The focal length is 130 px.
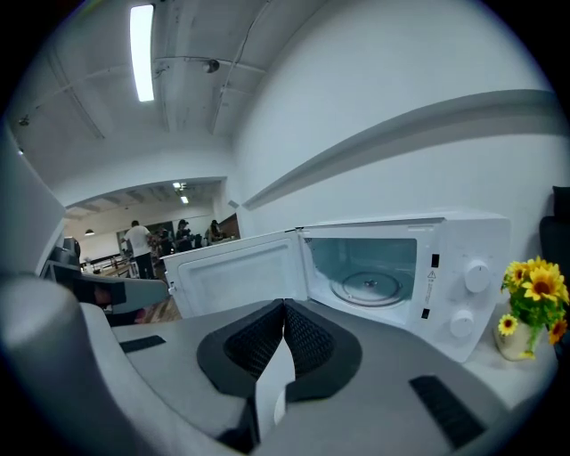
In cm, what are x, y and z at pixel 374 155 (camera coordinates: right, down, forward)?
(59.9, -50.7, 74.4)

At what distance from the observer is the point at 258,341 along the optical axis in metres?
0.075

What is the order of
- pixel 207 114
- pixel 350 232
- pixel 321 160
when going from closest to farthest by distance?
pixel 350 232
pixel 321 160
pixel 207 114

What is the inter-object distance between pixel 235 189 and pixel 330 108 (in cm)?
226.2

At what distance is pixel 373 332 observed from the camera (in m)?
0.203

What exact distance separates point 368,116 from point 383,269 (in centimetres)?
83.9

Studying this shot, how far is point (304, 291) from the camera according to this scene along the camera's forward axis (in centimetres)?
40.5

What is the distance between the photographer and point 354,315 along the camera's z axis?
0.964 ft

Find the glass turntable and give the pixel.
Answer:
[369, 288]

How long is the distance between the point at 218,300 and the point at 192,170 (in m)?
2.748

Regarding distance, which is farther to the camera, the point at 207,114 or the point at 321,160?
the point at 207,114

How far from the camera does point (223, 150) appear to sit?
2457mm

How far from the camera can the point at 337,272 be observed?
495 mm

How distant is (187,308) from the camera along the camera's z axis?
0.250 m

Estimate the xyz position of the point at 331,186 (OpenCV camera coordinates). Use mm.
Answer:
(391, -373, 1079)

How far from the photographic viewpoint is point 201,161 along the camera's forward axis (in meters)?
2.219

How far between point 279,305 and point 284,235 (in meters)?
0.278

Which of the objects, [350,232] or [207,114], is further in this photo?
[207,114]
